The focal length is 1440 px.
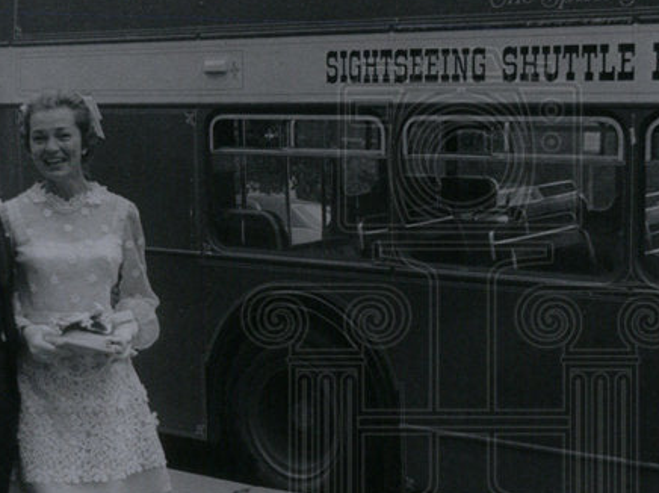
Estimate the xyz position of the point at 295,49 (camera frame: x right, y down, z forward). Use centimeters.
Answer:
(-16, -97, 721)

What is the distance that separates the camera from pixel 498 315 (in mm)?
6458

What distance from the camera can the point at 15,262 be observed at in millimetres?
4426

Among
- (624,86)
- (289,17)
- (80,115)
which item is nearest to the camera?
(80,115)

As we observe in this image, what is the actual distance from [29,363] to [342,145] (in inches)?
117

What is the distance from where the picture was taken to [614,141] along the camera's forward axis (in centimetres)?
601

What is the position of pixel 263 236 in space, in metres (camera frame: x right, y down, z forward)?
(-0.34, -0.05, 7.52)

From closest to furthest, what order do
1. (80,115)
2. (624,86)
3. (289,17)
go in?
(80,115) → (624,86) → (289,17)

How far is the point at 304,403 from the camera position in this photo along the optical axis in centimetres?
748

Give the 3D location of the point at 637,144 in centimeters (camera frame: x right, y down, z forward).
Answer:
(128, -43, 592)

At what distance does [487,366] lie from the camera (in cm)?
652

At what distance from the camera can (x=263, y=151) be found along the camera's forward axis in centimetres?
745

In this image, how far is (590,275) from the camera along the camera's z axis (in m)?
6.14

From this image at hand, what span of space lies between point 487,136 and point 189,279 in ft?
7.12

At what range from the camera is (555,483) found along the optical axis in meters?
6.28

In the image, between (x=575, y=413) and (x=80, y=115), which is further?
(x=575, y=413)

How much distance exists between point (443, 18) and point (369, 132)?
696 millimetres

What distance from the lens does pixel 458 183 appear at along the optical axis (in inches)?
258

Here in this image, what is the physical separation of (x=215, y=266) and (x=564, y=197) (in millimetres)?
2267

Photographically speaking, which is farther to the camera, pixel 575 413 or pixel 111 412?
pixel 575 413

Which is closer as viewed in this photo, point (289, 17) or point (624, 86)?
point (624, 86)

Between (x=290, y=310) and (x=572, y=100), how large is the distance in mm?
2010

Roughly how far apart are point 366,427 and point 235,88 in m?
1.87
